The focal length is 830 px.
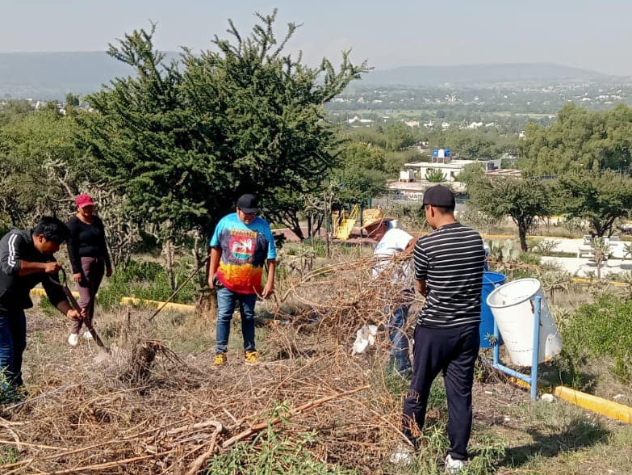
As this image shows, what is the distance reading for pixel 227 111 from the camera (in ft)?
35.5

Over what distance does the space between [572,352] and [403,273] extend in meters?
2.80

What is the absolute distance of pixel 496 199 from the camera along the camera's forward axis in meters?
45.4

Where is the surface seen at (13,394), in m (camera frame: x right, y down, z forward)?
(-2.08, 1.08, 5.80)

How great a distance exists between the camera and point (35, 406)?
5684 millimetres

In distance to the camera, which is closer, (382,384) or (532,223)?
(382,384)

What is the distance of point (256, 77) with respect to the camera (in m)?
11.1

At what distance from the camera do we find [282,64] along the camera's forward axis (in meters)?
11.3

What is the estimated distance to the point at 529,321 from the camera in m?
7.20

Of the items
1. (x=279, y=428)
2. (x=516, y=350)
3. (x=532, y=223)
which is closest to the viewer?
(x=279, y=428)

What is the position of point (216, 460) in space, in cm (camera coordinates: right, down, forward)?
(-54, 121, 455)

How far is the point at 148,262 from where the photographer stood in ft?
52.7

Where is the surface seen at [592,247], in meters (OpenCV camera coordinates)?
(7.00, 0.25, 20.91)

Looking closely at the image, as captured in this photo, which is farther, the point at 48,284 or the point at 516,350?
the point at 516,350

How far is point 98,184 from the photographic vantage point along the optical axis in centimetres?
1700

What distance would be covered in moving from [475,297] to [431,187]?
0.75 meters

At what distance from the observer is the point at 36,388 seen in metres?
5.99

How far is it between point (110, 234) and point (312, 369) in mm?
10420

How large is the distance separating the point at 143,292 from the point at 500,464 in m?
7.72

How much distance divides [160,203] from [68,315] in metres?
4.69

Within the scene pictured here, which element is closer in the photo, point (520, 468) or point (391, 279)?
point (520, 468)

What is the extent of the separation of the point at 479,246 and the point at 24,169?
20316mm

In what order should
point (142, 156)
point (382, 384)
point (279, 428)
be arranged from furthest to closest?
point (142, 156)
point (382, 384)
point (279, 428)
